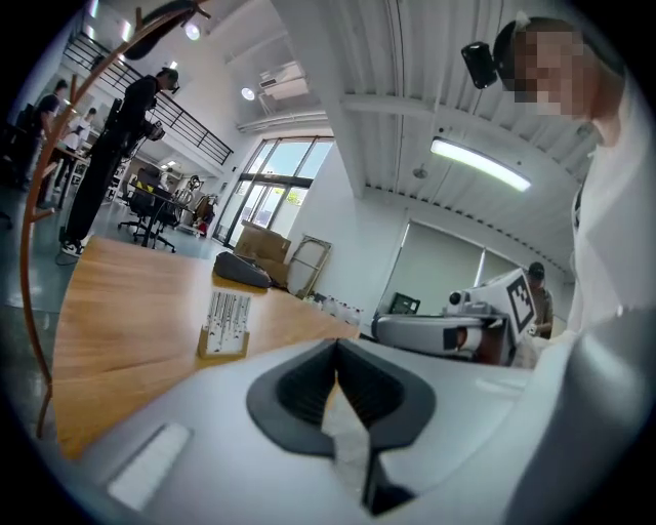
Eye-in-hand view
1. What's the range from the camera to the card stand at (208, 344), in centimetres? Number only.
25
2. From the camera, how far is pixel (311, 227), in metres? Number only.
3.34
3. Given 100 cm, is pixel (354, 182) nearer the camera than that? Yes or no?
No
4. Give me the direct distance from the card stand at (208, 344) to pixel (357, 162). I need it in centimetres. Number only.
275
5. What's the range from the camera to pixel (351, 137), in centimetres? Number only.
172
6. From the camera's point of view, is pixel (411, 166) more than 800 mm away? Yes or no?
Yes
